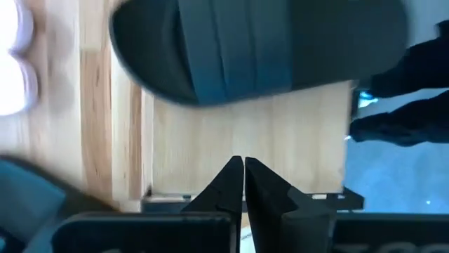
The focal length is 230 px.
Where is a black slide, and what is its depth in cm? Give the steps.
Location: (212, 52)
Edges: (116, 53), (403, 53)
Size in the image = 403 - 116 = 287 px
Physical size ≈ 22.3 cm
Distance from the camera = focal length * physical size / size in the image = 230 * 22.3 / 287 = 17.9 cm
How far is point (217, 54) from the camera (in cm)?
17.7
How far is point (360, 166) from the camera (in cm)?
111.3
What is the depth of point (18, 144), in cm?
32.9
